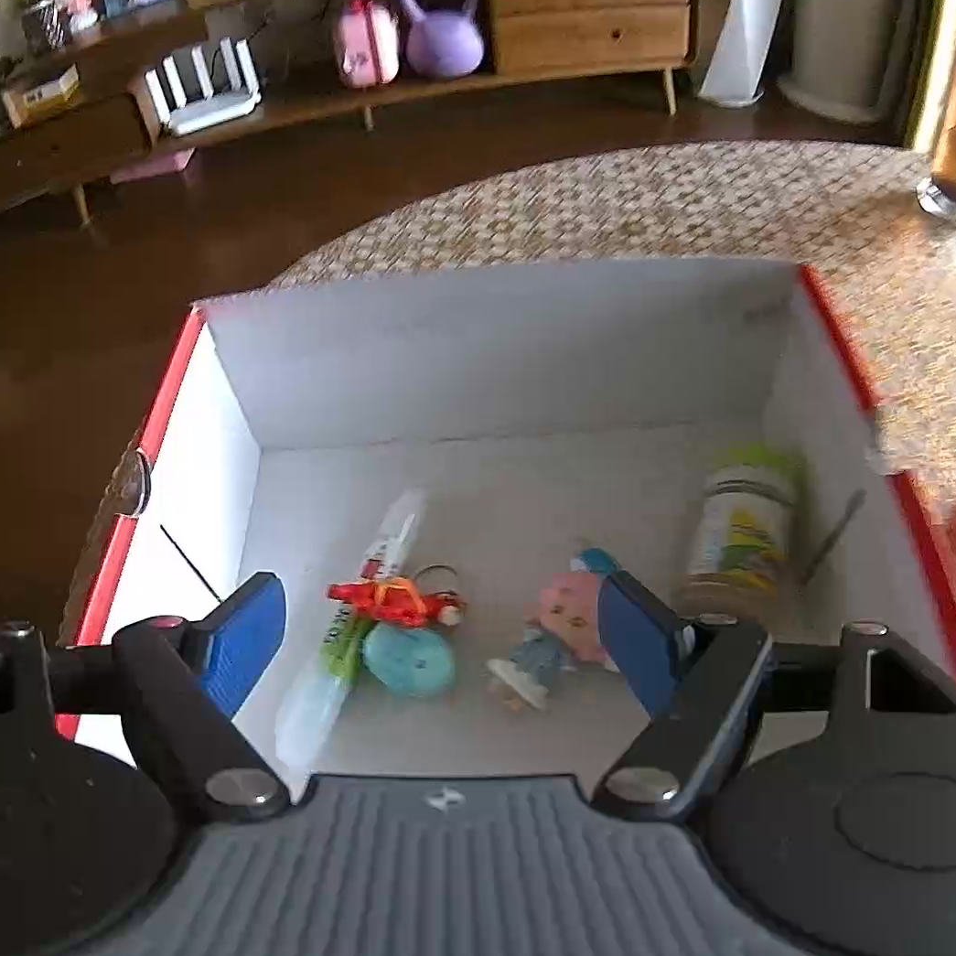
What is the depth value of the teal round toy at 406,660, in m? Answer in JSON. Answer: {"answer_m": 0.264}
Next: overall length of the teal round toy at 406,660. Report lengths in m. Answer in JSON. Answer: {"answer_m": 0.038}
